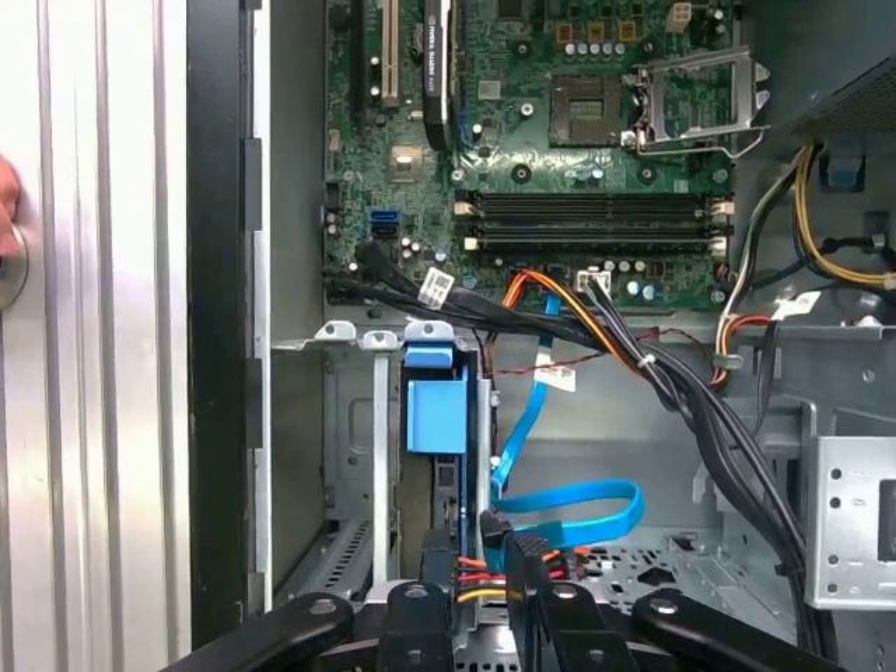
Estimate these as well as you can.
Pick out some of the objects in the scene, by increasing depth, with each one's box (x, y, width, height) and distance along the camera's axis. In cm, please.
1. blue flat cable: [491, 294, 153, 255], 17.5 cm
2. blue plastic drive bracket: [405, 343, 49, 27], 19.6 cm
3. blue plastic drive bracket: [406, 368, 63, 87], 20.1 cm
4. black cable bundle: [326, 244, 511, 417], 24.6 cm
5. yellow wire: [795, 147, 101, 140], 30.8 cm
6. metal CPU socket bracket: [636, 46, 134, 112], 32.6 cm
7. green motherboard: [323, 0, 415, 312], 33.6 cm
8. silver ribbed metal panel: [0, 0, 190, 672], 37.7 cm

